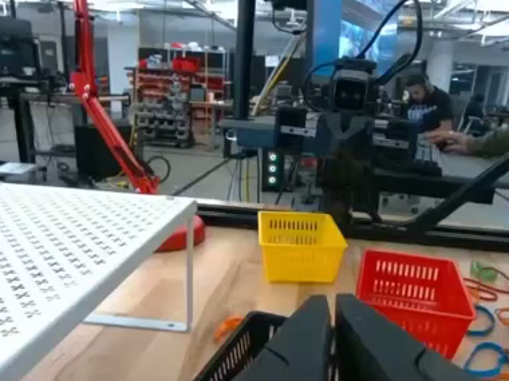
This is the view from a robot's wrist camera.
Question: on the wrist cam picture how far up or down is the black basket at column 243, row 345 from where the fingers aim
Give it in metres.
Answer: Down by 0.151 m.

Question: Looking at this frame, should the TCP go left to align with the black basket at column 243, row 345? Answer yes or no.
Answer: Yes.

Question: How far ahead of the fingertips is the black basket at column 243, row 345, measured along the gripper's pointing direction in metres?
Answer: ~0.206 m.

